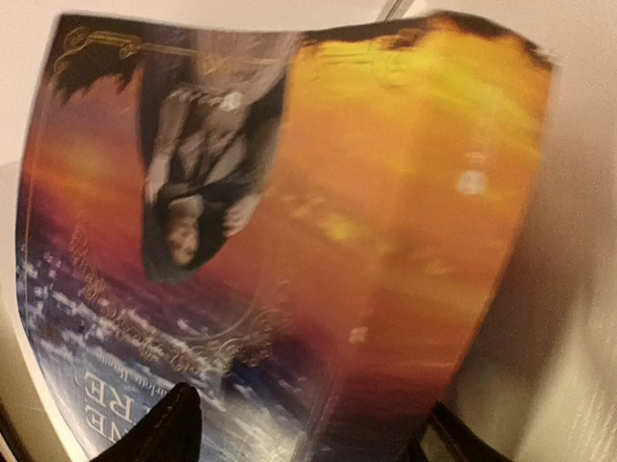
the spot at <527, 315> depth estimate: 0.110 m
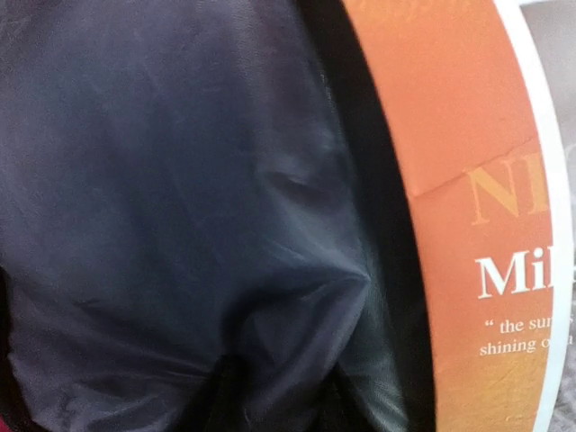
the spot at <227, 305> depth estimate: 0.099 m
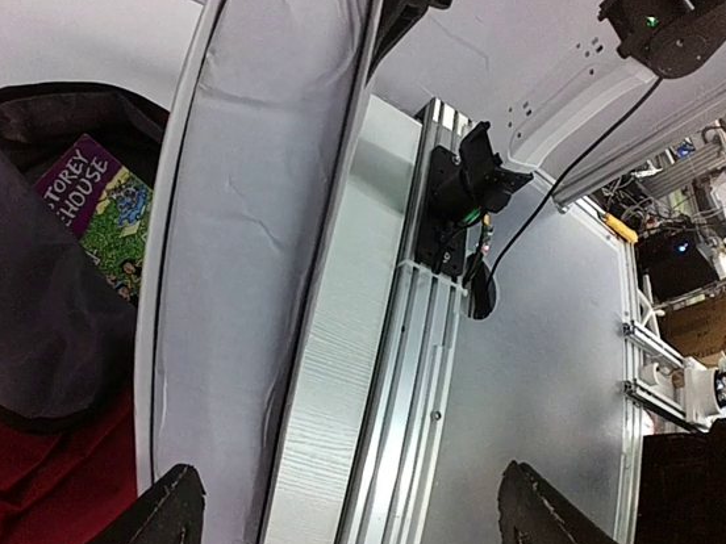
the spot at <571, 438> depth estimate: 0.593 m
